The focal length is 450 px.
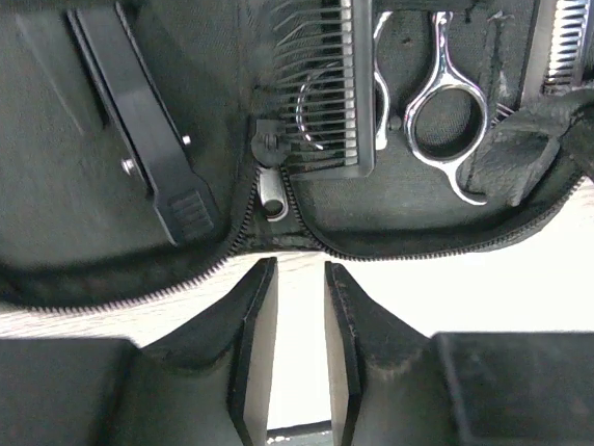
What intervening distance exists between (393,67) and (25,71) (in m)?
0.096

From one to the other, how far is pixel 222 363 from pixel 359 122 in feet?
0.253

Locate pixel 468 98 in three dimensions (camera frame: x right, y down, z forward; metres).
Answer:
(0.049, -0.035, 0.125)

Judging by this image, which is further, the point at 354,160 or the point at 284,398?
the point at 284,398

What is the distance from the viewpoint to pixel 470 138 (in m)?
0.131

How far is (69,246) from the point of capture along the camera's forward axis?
0.149m

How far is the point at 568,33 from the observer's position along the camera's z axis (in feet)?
0.381

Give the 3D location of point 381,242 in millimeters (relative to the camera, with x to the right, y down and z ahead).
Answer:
(29, 7, 153)

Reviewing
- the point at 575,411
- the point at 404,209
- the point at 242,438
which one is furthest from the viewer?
the point at 404,209

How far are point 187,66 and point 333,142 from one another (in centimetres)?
4.4

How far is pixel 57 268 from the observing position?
0.496 feet

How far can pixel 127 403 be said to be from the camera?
0.036 metres

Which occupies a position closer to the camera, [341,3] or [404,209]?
[341,3]

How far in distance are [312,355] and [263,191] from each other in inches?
3.60

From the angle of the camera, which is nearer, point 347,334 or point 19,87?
point 347,334

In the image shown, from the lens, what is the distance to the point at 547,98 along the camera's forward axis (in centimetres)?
12.5

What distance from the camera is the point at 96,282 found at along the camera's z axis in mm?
153

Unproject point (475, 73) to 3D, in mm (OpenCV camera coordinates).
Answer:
(49, -41, 122)

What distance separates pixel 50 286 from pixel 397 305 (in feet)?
0.415

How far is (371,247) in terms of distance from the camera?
0.502ft

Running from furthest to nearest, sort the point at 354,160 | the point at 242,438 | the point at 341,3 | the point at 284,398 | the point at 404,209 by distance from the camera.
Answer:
the point at 284,398 → the point at 404,209 → the point at 354,160 → the point at 341,3 → the point at 242,438

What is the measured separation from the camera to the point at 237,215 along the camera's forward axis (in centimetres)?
14.0

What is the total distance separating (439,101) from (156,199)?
84mm
